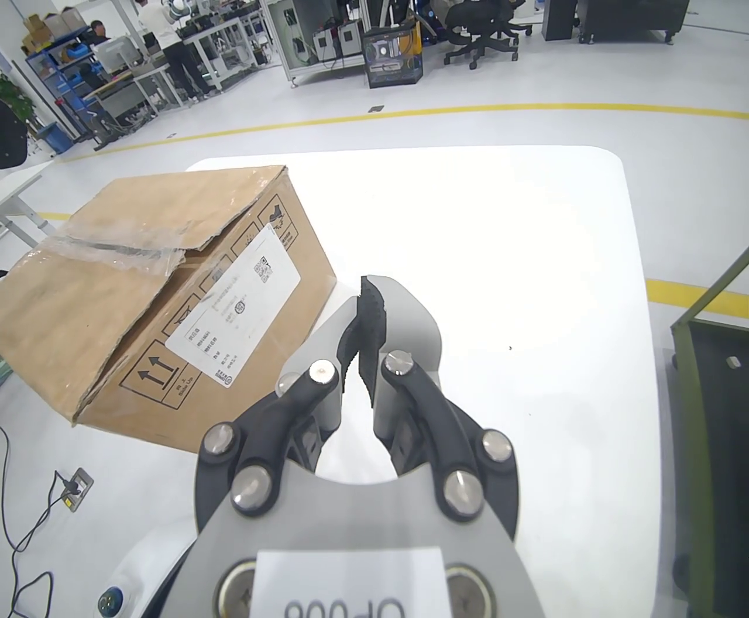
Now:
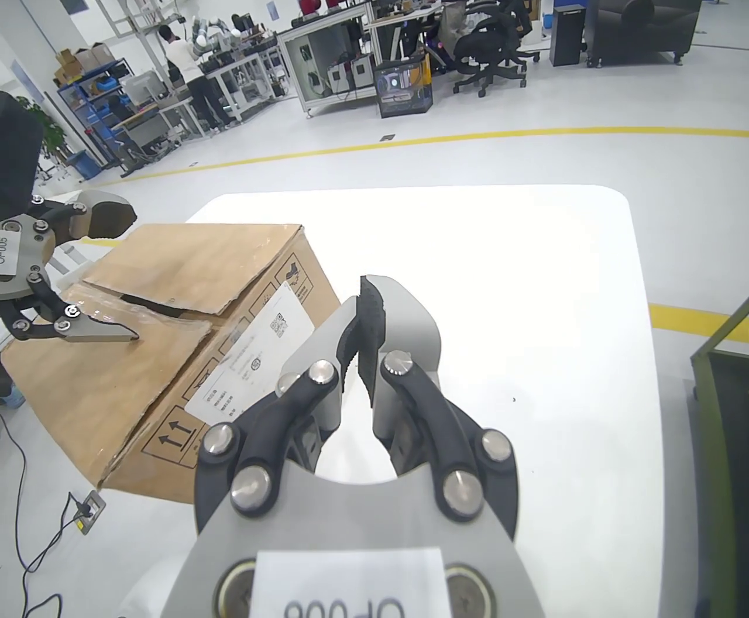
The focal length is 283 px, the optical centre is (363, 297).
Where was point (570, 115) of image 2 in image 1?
[562, 91]
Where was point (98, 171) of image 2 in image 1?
[70, 145]
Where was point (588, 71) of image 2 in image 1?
[581, 46]
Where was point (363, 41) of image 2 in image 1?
[350, 7]
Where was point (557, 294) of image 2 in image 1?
[552, 248]
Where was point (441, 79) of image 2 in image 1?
[432, 50]
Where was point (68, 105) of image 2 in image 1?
[37, 74]
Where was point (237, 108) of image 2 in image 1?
[217, 76]
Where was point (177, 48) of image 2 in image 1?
[152, 12]
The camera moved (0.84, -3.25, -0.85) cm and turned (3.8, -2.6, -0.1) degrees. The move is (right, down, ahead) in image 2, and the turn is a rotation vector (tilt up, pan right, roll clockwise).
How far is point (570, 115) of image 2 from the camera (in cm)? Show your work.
Same point in image 1: (562, 91)
Lens distortion: too large to triangulate
Depth ~ 190.9 cm
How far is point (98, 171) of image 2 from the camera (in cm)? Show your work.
Same point in image 1: (70, 145)
Lens distortion: too large to triangulate
Depth ~ 514.3 cm
